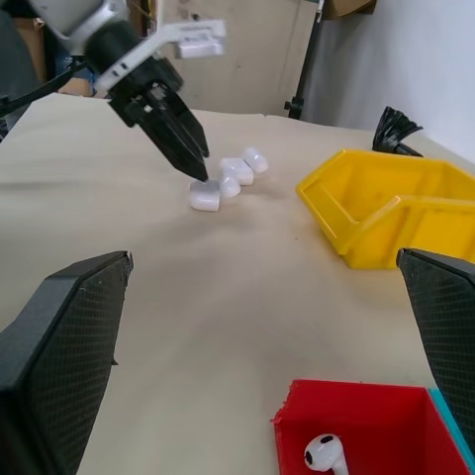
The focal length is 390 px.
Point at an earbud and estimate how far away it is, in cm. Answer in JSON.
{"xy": [325, 455], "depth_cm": 18.4}
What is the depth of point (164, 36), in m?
0.31
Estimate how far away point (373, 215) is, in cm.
33.2
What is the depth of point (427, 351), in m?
0.09
